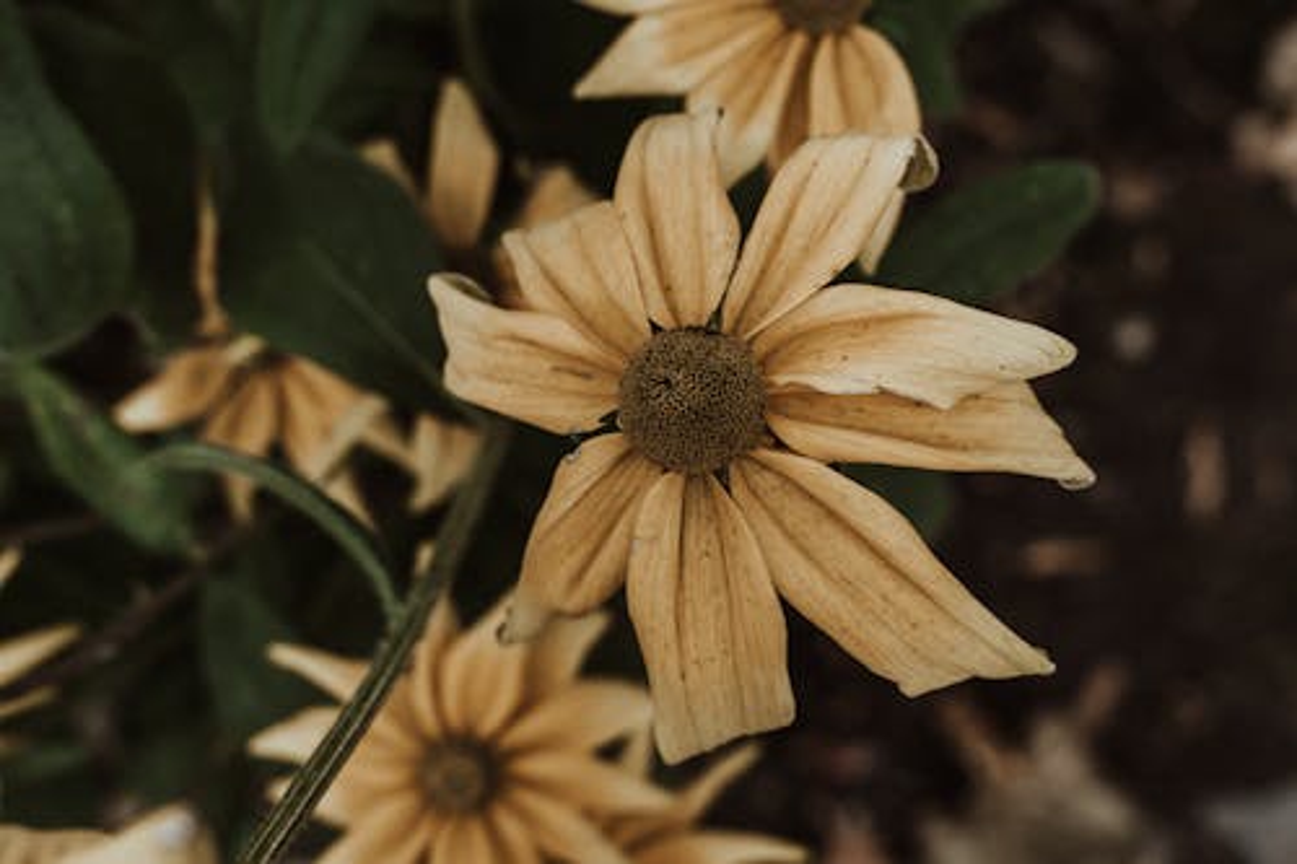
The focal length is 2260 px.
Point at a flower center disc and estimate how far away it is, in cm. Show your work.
Position in the image: (693, 400)
Edge pixels: (621, 395), (763, 403)
Size in pixels = √((763 − 621)² + (403 − 395)²) = 142 px
Physical size ≈ 1.7 cm
Depth = focal length × physical size ÷ size in pixels = 2260 × 1.7 ÷ 142 = 27.1 cm
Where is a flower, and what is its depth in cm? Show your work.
Position in the image: (748, 426)
Edge pixels: (608, 203), (919, 691)
Size in pixels = √((919 − 608)² + (691 − 203)²) = 579 px
Physical size ≈ 7.0 cm
Depth = focal length × physical size ÷ size in pixels = 2260 × 7.0 ÷ 579 = 27.3 cm
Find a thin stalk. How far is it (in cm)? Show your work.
Position in the image: (385, 657)
Edge pixels: (265, 860), (504, 424)
Size in pixels = √((504 − 265)² + (860 − 424)²) = 497 px
Physical size ≈ 6.1 cm
Depth = focal length × physical size ÷ size in pixels = 2260 × 6.1 ÷ 497 = 27.7 cm
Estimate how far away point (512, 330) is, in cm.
27.4
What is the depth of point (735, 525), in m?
0.277
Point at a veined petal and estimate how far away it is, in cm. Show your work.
Position in the image: (932, 432)
Edge pixels: (766, 419), (1088, 465)
Size in pixels = √((1088 − 766)² + (465 − 419)²) = 325 px
Physical size ≈ 3.9 cm
Depth = focal length × physical size ÷ size in pixels = 2260 × 3.9 ÷ 325 = 27.1 cm
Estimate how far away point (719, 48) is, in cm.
31.4
